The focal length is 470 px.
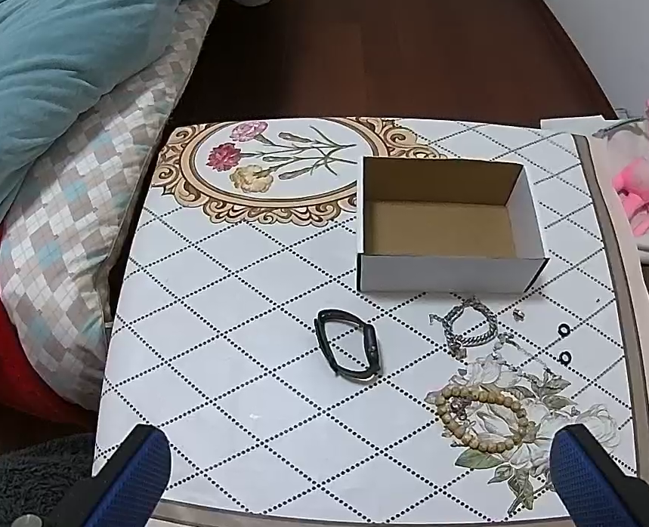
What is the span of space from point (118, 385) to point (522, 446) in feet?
1.291

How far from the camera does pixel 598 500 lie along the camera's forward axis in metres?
0.076

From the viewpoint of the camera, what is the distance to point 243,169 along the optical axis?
0.554 metres

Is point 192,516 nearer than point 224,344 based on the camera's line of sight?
Yes

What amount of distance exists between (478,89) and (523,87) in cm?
15.8

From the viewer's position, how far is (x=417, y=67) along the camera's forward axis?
133.3 centimetres

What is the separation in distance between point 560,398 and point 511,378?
56 mm

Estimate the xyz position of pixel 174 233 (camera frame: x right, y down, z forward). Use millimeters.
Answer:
(-171, -35, 511)

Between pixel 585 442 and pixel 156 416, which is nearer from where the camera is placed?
pixel 585 442

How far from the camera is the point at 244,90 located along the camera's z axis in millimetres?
1299

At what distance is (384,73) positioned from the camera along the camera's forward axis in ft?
4.317

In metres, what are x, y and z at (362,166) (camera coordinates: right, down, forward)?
(0.037, -0.096, 0.454)

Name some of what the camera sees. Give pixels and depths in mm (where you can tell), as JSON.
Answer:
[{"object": "patterned table", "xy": [241, 324], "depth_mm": 450}, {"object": "wooden bead bracelet", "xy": [480, 420]}, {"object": "silver chain bracelet", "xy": [471, 325]}, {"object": "black band", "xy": [350, 344]}]

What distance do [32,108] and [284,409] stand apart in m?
0.452

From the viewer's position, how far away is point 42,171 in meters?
0.520

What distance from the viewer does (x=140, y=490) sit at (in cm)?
9.2

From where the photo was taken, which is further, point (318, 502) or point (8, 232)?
point (8, 232)

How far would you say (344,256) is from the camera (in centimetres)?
48.5
